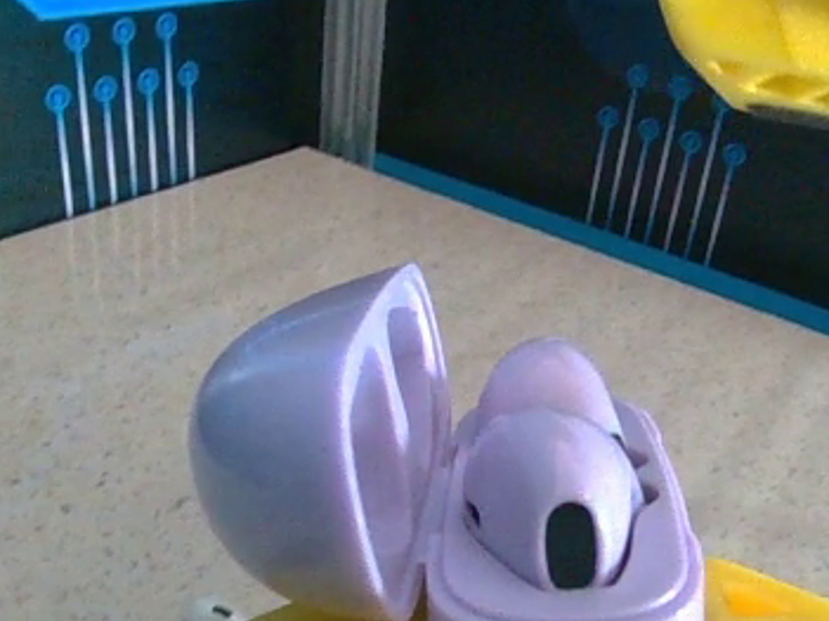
Query: If the two objects switched spots, which would shift left in the camera's view, the small white earbud at (546, 482) or the lid at (322, 416)?
[a] the lid [b] the small white earbud
Result: [b]
Query: Is it wrong to say the small white earbud at (546, 482) isn't to the right of the lid at (322, 416)?
[a] yes [b] no
Result: [a]
